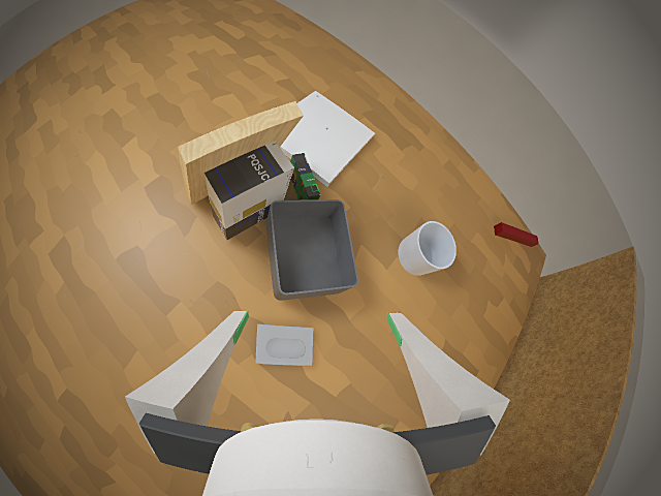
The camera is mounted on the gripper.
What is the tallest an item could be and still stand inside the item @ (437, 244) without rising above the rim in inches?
2.3 inches

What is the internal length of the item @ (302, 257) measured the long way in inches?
4.6 inches

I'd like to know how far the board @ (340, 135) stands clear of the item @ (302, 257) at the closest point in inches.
2.1 inches

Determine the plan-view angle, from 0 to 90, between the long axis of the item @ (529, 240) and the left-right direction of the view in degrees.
5°

